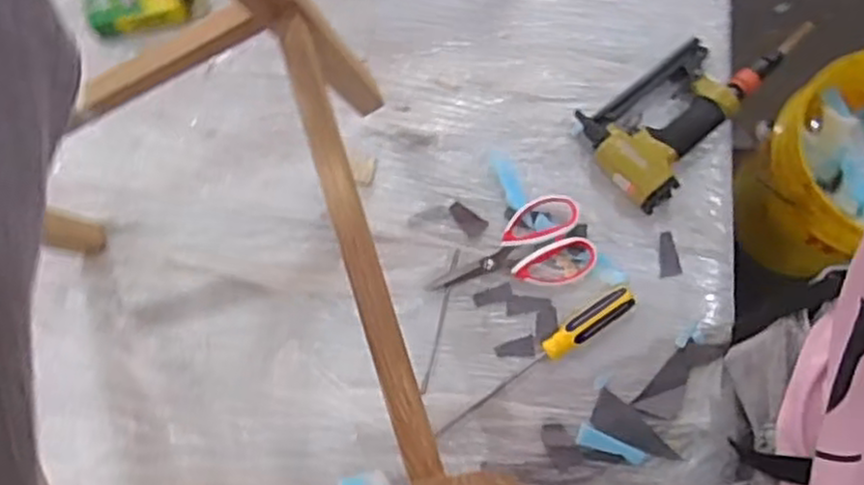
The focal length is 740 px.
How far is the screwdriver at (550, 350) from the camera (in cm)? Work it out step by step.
Edge pixels: (437, 431), (633, 294)
Actual size across the line of sight ≈ 25.6 cm
Size in pixels = √((633 − 437)² + (431 − 294)²) = 239 px
Distance from the camera = focal length × actual size ÷ size in pixels = 740 × 25.6 ÷ 239 = 79.3 cm
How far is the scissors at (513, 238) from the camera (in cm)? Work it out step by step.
Edge pixels: (437, 279), (588, 272)
Actual size across the line of sight ≈ 16.8 cm
Size in pixels = √((588 − 437)² + (279 − 272)²) = 151 px
Distance from the camera = focal length × actual size ÷ size in pixels = 740 × 16.8 ÷ 151 = 82.3 cm
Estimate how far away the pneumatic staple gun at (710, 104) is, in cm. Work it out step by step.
Edge pixels: (632, 201), (812, 22)
Actual size across the line of sight ≈ 29.3 cm
Size in pixels = √((812 − 632)² + (201 − 22)²) = 254 px
Distance from the camera = focal length × actual size ÷ size in pixels = 740 × 29.3 ÷ 254 = 85.4 cm
